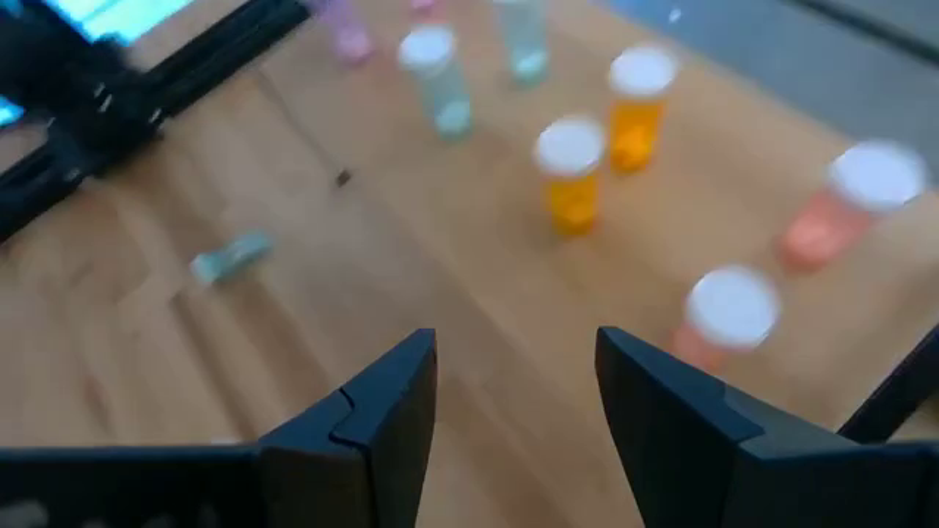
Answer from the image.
If the photo is rotated 180 degrees, on which side of the pink bottle at (878, 175) does the white cap at (731, 307) appear, left or right? right
Excluding the object nearer the right edge of the view, which one remains, the pink bottle at (878, 175) or the white cap at (731, 307)? the white cap
In a top-to-bottom list of what's in the photo, would the pink bottle at (878, 175) be placed after the white cap at (731, 307)? no
